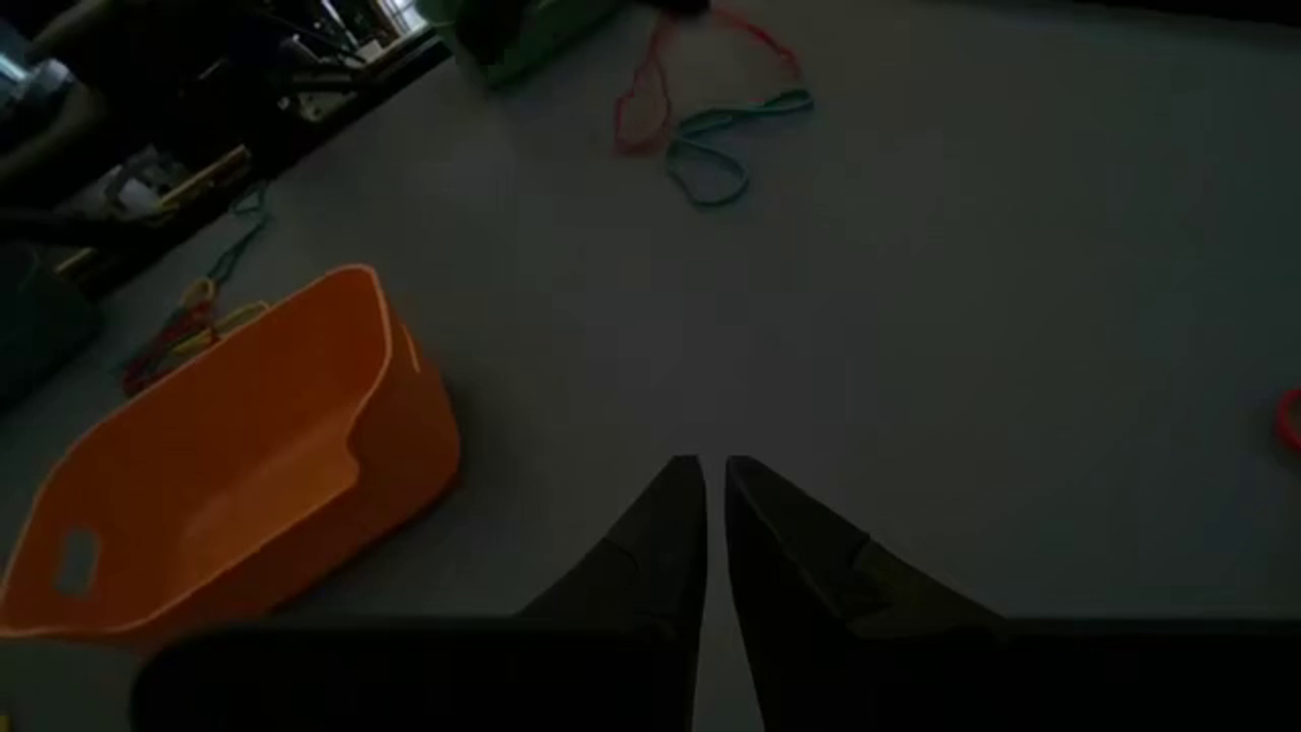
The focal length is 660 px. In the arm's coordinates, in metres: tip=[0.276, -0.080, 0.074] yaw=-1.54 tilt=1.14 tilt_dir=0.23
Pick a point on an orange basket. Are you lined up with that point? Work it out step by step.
Orange basket: pixel (273, 456)
Going straight down, the gripper lands at: (830, 650)
Gap right in the picture ≈ -0.235 m
Gap up in the picture ≈ 0.114 m
Picture right, in the arm's axes = (cos(yaw), sin(yaw)) = (cos(-1.54), sin(-1.54)) = (0.031, -1.000)
Picture up, in the arm's axes = (-sin(yaw), cos(yaw)) = (1.000, 0.031)
Move = gap right × picture right + gap up × picture up = -0.235 × (0.031, -1.000) + 0.114 × (1.000, 0.031) = (0.107, 0.239) m
Target = tip + move = (0.276, -0.080) + (0.107, 0.239) = (0.383, 0.159) m
Length of the move = √(0.107² + 0.239²) = 0.262 m
Lined up (within 0.02 m)? 0.262 ≥ 0.02, so no
